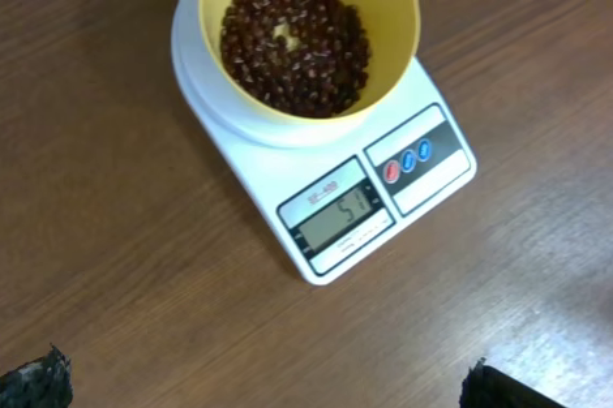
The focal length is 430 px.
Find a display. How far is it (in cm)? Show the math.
Pixel: (348, 207)
Edges: (305, 240), (365, 197)
Apparent size = sqrt((365 - 305)^2 + (240 - 197)^2) = 74 px
True size ≈ 5.2 cm
Distance from the camera = focal length * true size / apparent size = 430 * 5.2 / 74 = 30.2 cm
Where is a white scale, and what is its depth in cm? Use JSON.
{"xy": [343, 181], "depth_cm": 28.5}
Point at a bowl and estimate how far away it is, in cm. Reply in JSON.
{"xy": [393, 20], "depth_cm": 25.2}
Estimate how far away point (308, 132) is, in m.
0.269
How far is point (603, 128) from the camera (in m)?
0.344
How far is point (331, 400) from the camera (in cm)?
29.3
